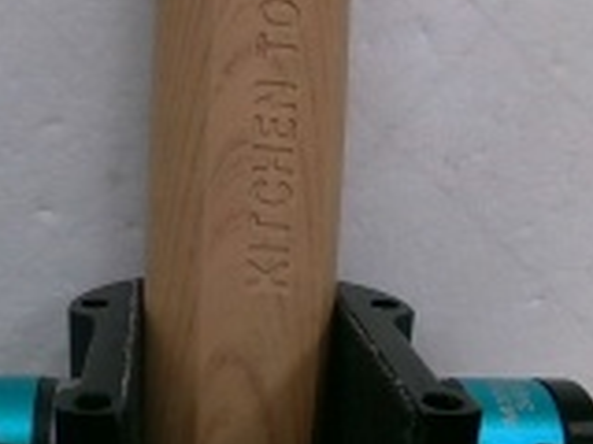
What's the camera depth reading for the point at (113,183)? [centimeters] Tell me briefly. About 11 cm from the camera.
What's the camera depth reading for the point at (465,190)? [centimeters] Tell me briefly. About 12 cm from the camera.
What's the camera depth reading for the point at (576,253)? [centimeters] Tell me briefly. About 12 cm from the camera.
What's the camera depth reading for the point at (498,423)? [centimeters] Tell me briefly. About 8 cm from the camera.
